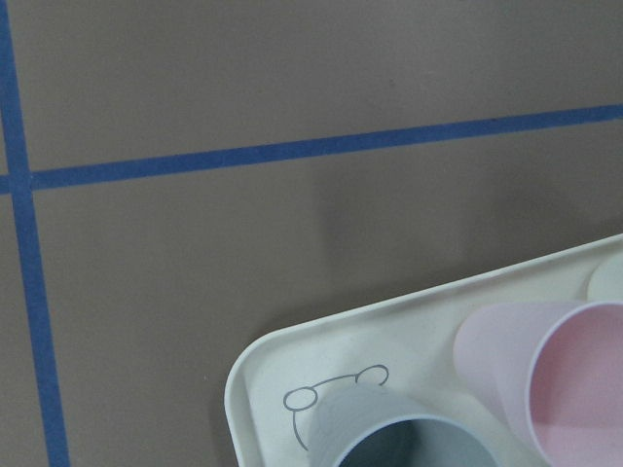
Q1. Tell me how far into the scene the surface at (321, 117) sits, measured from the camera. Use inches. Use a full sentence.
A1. The surface at (321, 117) appears at a camera distance of 10.0 inches.

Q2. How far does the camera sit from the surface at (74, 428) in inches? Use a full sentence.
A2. The surface at (74, 428) sits 8.9 inches from the camera.

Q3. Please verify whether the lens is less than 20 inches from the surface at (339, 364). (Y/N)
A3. Y

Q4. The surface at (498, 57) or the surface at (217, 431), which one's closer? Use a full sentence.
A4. Looking at the surface at (217, 431) and the surface at (498, 57), the camera sits closer to the surface at (217, 431).

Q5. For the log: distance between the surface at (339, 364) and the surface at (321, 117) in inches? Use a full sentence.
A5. The surface at (339, 364) and the surface at (321, 117) are 5.4 inches apart.

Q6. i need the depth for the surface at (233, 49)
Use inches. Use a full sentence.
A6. The range from the camera to the surface at (233, 49) is 9.8 inches.

